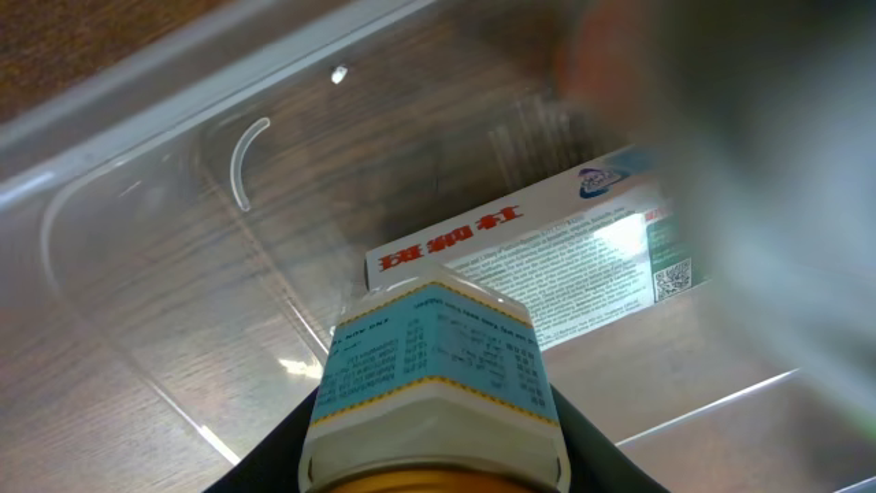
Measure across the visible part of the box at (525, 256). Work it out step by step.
True size ~ 5.2 cm
Edges: (502, 198), (560, 341)
Size in the image = sqrt((560 - 502)**2 + (341 - 198)**2) = 154 px
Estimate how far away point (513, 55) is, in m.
0.139
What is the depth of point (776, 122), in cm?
16.3
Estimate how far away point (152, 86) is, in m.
0.128
